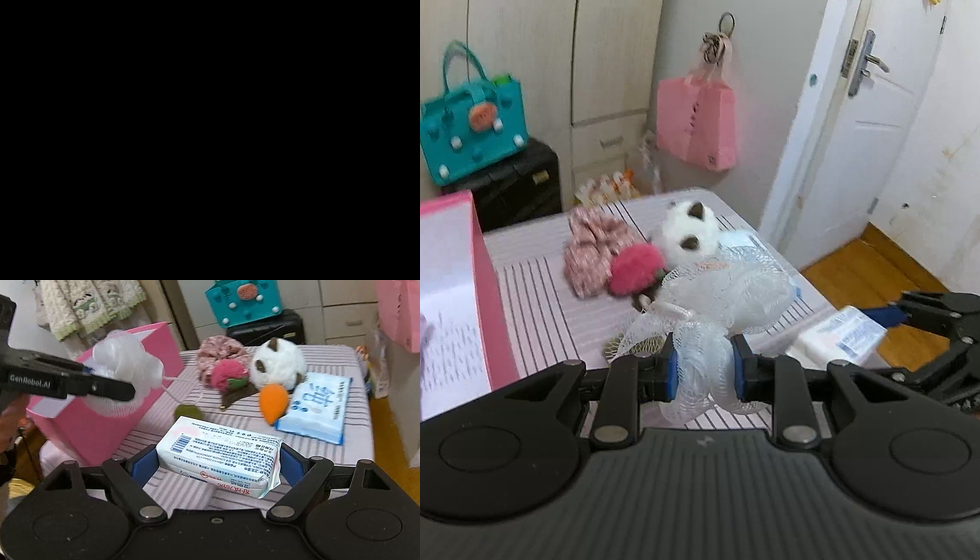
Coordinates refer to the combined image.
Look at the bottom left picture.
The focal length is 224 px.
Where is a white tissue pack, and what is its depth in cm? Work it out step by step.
Location: (220, 456)
Edge pixels: (157, 444), (280, 470)
Span in pixels = √((280 − 157)² + (470 − 444)²) = 126 px
Actual span ≈ 7.6 cm
Distance from the camera = focal length × actual span ÷ span in pixels = 224 × 7.6 ÷ 126 = 13.5 cm
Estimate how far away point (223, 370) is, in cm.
31.5
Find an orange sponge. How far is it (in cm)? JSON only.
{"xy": [272, 404], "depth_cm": 26.8}
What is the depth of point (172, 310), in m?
1.214
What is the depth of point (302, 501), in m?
0.059
